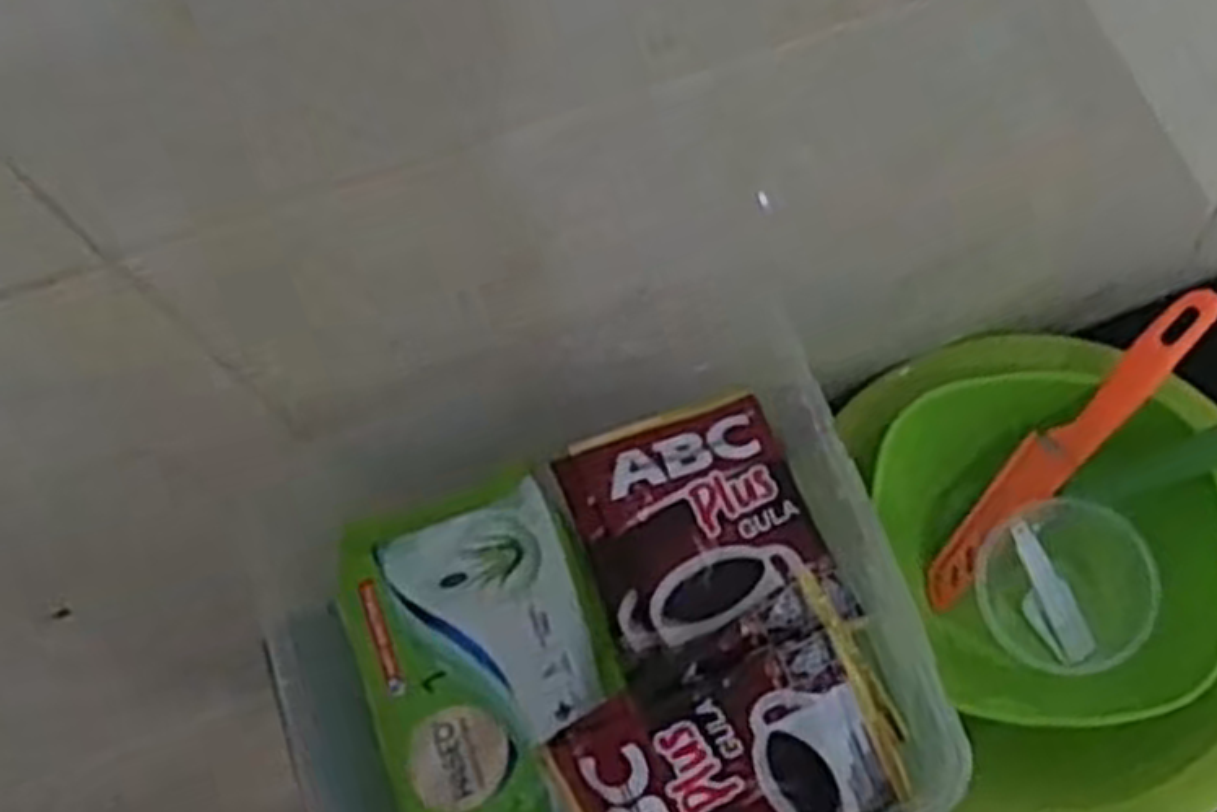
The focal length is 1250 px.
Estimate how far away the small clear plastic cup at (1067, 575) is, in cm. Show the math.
Opposite edges: (972, 585), (1161, 586)
Actual size ≈ 8.2 cm
Size in the image = √((1161 − 972)² + (586 − 585)²) = 189 px
Distance from the camera = focal length × actual size / size in the image = 1250 × 8.2 / 189 = 54.2 cm
